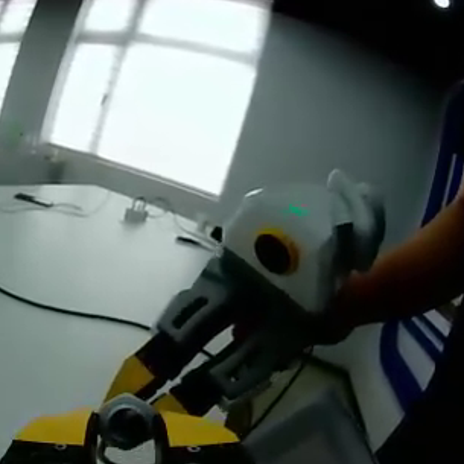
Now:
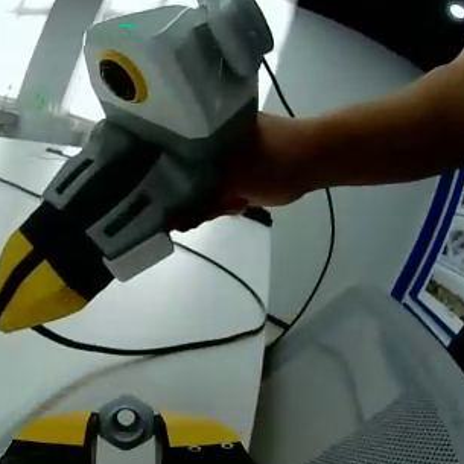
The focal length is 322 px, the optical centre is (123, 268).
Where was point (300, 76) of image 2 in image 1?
[277, 89]
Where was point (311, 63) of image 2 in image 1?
[288, 74]
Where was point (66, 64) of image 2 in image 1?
[41, 91]
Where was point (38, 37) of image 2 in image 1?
[13, 64]
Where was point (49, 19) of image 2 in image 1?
[22, 45]
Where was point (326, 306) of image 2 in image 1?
[281, 423]
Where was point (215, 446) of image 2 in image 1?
on the gripper
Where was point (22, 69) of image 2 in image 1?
out of view
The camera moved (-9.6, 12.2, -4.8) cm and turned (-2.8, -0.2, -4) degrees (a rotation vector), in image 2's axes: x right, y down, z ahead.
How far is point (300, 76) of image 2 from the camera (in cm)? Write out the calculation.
Same point in image 1: (277, 89)
Lens distortion: too large to triangulate
Depth by eye ~ 192.1 cm
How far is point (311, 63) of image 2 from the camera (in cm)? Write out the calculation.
Same point in image 1: (288, 74)
Lens distortion: too large to triangulate
Depth by eye ~ 184.2 cm
